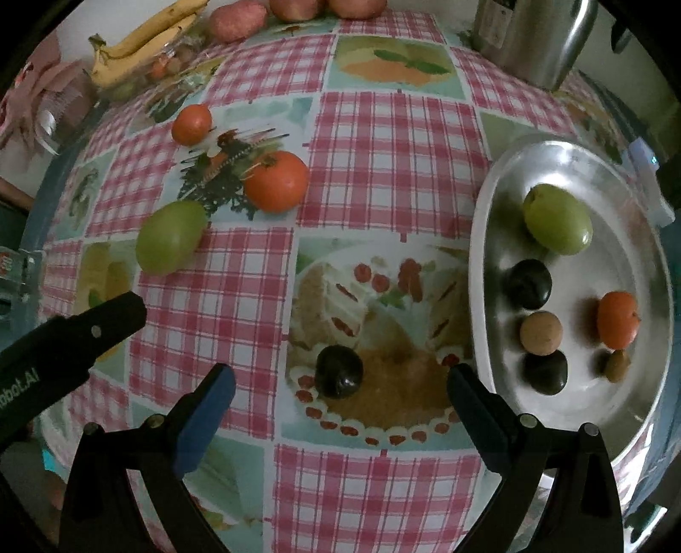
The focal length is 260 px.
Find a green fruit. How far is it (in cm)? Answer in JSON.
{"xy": [169, 238], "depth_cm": 12.2}
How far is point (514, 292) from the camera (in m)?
0.118
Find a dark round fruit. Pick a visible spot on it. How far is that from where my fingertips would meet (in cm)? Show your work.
Where the fingertips would meet: pixel (341, 364), depth: about 12.9 cm
Dark round fruit: pixel (339, 373), depth: about 11.3 cm
Ahead = object depth - fingertip depth = 11.3 - 12.9 = -1.6 cm
Right of the fingertips: about -0.1 cm
Down from the fingertips: about -0.1 cm
Distance = sqrt(ahead^2 + right^2 + down^2) = sqrt((-1.6)^2 + (-0.1)^2 + (-0.1)^2) = 1.6 cm
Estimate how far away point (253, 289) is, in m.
0.142
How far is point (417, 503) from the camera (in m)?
0.111
